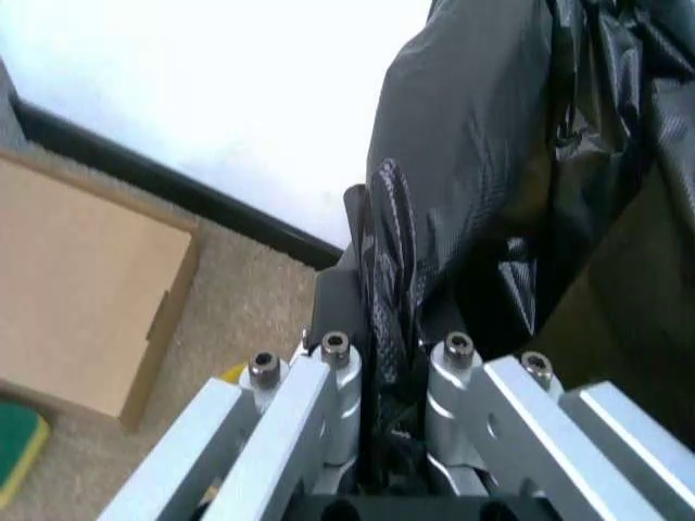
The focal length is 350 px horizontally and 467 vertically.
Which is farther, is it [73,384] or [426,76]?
[73,384]

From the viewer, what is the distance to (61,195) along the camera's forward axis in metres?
0.493

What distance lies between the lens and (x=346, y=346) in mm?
86

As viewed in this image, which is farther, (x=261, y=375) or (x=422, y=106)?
(x=422, y=106)

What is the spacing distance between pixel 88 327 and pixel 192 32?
341 millimetres

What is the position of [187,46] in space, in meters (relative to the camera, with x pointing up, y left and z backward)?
(0.193, 0.189, -0.411)

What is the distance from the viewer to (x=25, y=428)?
0.467 metres

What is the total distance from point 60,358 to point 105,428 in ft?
0.344

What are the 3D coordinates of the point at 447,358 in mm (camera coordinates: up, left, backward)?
(-18, -25, -86)

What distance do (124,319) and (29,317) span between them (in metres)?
0.110

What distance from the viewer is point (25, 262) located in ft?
1.571

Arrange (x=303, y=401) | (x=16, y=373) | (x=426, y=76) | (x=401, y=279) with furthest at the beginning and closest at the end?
(x=16, y=373) → (x=426, y=76) → (x=401, y=279) → (x=303, y=401)

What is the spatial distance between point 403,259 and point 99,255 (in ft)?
1.827

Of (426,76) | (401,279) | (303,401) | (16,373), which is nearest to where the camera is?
(303,401)

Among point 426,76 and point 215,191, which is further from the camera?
point 215,191

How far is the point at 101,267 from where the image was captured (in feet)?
1.667

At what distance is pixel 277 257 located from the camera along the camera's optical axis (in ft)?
1.842

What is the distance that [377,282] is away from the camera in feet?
0.318

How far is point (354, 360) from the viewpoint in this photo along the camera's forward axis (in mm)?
89

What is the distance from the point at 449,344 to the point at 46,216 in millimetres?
610

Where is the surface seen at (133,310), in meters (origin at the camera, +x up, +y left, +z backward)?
(-0.053, 0.315, -0.512)

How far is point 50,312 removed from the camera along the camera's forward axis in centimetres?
47.4

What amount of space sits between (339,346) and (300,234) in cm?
46.3
